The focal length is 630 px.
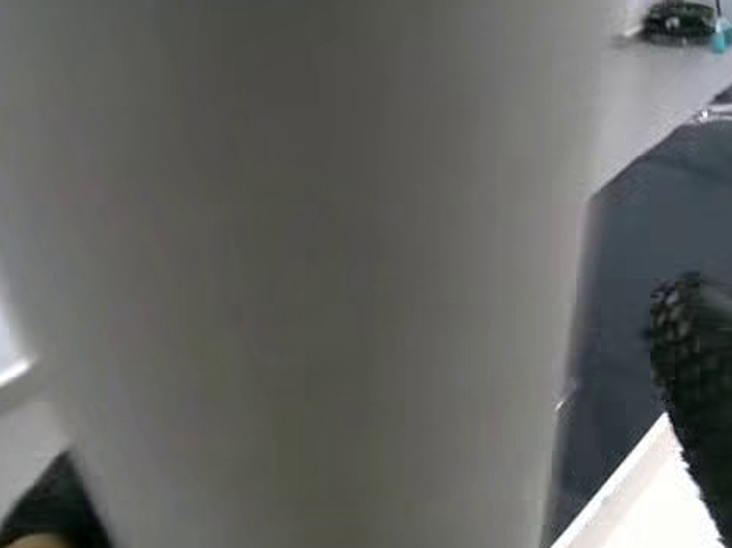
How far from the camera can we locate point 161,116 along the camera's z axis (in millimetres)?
42

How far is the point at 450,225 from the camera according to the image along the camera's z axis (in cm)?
4.8

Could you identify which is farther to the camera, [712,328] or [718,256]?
[718,256]

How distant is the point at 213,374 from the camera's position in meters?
0.050

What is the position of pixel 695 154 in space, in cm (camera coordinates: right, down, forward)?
(25.4, -9.2, 46.6)

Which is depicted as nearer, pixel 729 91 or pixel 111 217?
pixel 111 217

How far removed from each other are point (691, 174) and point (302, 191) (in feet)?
1.544

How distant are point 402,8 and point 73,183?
0.027 metres

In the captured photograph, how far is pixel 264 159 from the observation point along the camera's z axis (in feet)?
0.140

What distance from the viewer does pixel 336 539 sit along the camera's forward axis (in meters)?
0.061

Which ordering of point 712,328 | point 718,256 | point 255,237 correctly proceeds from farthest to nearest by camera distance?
1. point 718,256
2. point 712,328
3. point 255,237

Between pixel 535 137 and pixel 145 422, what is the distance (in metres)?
0.040

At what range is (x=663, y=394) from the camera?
0.085 m

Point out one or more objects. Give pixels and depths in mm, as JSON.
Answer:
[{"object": "white post", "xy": [296, 262], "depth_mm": 46}]

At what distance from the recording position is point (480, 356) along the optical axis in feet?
0.180

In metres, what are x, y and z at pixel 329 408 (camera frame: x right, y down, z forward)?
(-0.003, 0.011, 0.053)

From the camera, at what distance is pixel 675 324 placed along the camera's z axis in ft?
0.272
